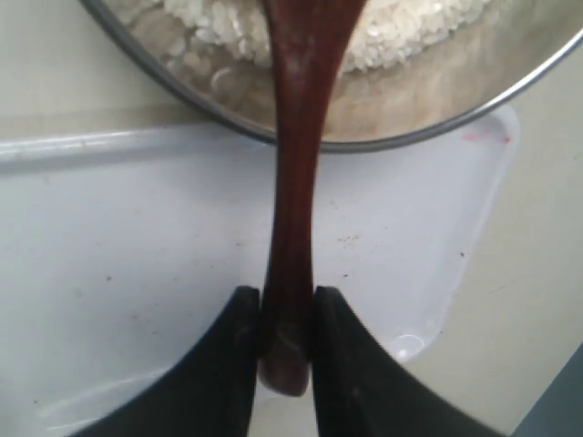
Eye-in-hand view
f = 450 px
Distance of the metal bowl @ 410,137 from the lens? I need it in centimeters. -> Close to 11.3 cm.
Pick the farther one: the wooden spoon @ 297,165 or pixel 490,407. -> The more distant is pixel 490,407.
Tell me how far into the scene pixel 527,287 sits, measured from the camera. I need it in centimeters. -> Roughly 30.9 cm.
camera to the tray @ 137,255 distance pls
I need it in centimeters. -> The depth is 18.7 cm.
Under 10 cm from the camera, pixel 17,302? Yes or no? -> no
I'd like the distance from the camera to pixel 228,195. I need it in centimeters. -> It's about 18.3 cm away.
